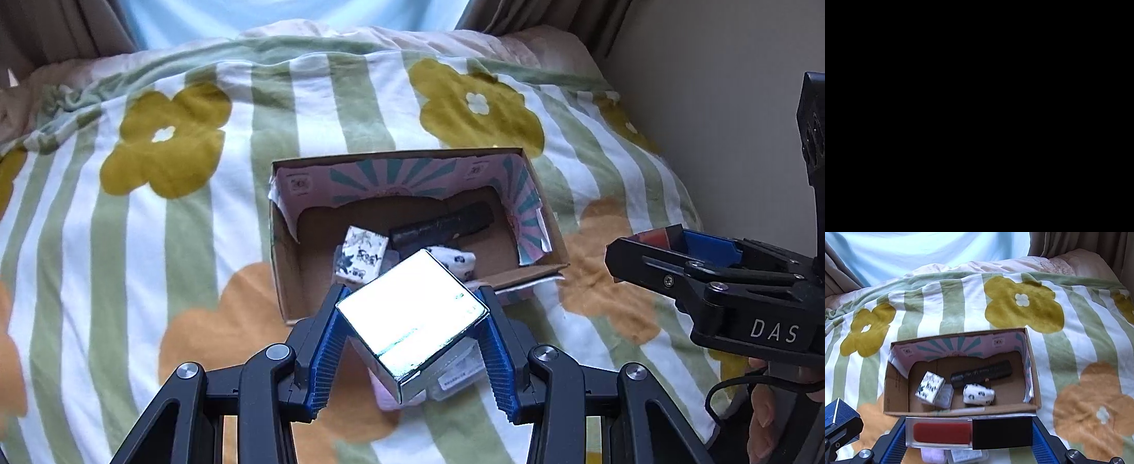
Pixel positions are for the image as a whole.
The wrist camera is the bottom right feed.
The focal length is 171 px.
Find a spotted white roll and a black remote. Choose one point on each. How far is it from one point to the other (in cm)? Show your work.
Spotted white roll: pixel (977, 394), depth ≈ 37.4 cm
Black remote: pixel (982, 374), depth ≈ 40.1 cm
Gap in the image plane ≈ 4.5 cm
Depth gap = 40.1 - 37.4 = 2.7 cm
Total distance = sqrt(gap in the image plane^2 + depth gap^2) = sqrt(4.5^2 + 2.7^2) = 5.2 cm
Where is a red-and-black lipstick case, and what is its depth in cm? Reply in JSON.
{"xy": [969, 432], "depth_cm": 10.1}
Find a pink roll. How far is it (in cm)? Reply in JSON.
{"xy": [934, 456], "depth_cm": 32.5}
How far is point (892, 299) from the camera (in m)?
0.566
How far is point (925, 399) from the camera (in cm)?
37.5
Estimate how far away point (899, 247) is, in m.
0.711
